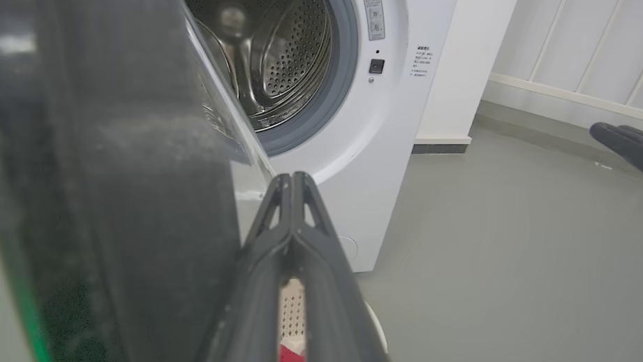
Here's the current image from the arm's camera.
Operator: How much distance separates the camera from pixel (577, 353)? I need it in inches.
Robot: 28.3
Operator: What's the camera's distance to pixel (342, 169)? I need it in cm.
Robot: 61.0
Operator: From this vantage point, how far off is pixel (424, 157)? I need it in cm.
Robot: 136.7
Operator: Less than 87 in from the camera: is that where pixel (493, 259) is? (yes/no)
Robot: Yes
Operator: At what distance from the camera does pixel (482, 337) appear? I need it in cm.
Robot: 72.4
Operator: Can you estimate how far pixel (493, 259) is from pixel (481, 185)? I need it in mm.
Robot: 385
